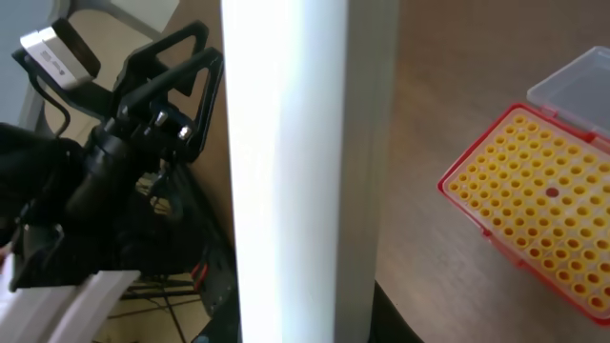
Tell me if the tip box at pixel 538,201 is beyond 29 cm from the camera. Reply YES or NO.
NO

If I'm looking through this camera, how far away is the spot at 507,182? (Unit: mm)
Its depth is about 214 mm.

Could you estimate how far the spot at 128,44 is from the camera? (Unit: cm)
148.5 cm, roughly.

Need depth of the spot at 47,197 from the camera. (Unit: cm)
Somewhere near 26.3 cm.

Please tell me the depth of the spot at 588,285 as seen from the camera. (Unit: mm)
Around 177 mm.

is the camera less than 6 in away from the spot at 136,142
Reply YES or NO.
NO

